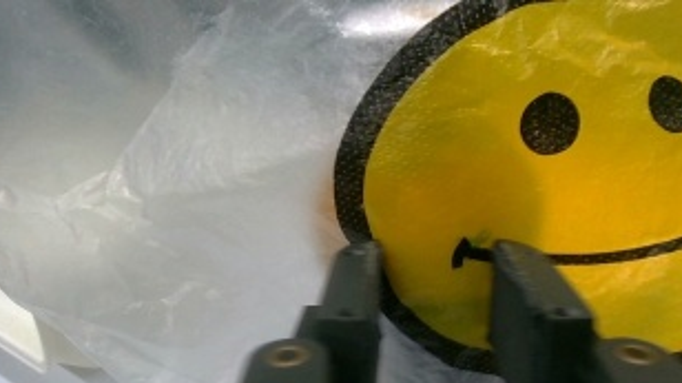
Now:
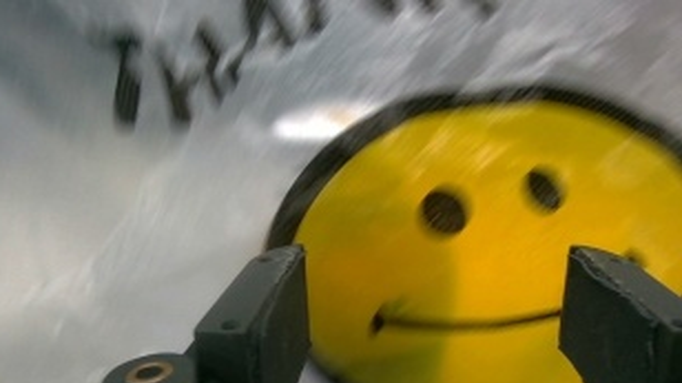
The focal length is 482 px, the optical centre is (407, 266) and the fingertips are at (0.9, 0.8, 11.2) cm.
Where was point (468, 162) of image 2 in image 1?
[579, 69]
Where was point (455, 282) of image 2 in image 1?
[550, 210]
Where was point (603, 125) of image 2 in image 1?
out of view
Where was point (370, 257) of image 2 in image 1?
[453, 181]
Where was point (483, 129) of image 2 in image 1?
[602, 27]
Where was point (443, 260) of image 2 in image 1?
[539, 184]
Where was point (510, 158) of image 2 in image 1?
[634, 63]
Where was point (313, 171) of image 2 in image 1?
[393, 71]
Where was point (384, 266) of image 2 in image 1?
[468, 192]
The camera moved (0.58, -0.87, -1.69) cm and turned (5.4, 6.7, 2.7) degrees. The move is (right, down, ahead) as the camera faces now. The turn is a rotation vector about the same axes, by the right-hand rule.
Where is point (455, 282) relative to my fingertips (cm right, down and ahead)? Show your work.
In image 1: (550, 210)
Lens distortion: small
Without the rotation = (550, 210) rotated by (-5.4, -6.7, -2.7) degrees = (488, 251)
Disparity in x = 488 - 455 = 33 px
Pixels from centre = 488 - 407 = 81 px
Depth = (focal length * move right - pixels from centre * move ahead) / disparity = (482 * 0.58 - 81 * (-1.69)) / 33 = (279.56 - (-136.89)) / 33 = 416.45 / 33 = 12.6 cm
Right of the camera = (x - centre x) * depth / focal length = (455 - 407) * 12.6 / 482 = 1.3 cm
Down from the camera = (y - centre y) * depth / focal length = (282 - 266) * 12.6 / 482 = 0.4 cm
From the fingertips = (right, down, depth) - fingertips = (1.3, 0.4, 12.6) - (0.9, 0.8, 11.2) = (0.4, -0.4, 1.4) cm
Between the fingers? maybe
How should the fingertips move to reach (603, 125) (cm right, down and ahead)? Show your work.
In image 1: out of view, so can't triangulate
Depth ~ 12.1 cm
Right of the camera = (x - centre x) * depth / focal length = (603 - 407) * 12.1 / 482 = 4.9 cm
Down from the camera = (y - centre y) * depth / focal length = (125 - 266) * 12.1 / 482 = -3.5 cm
From the fingertips = (right, down, depth) - fingertips = (4.9, -3.5, 12.1) - (0.9, 0.8, 11.2) = (4.0, -4.3, 0.9) cm
Between the fingers? no
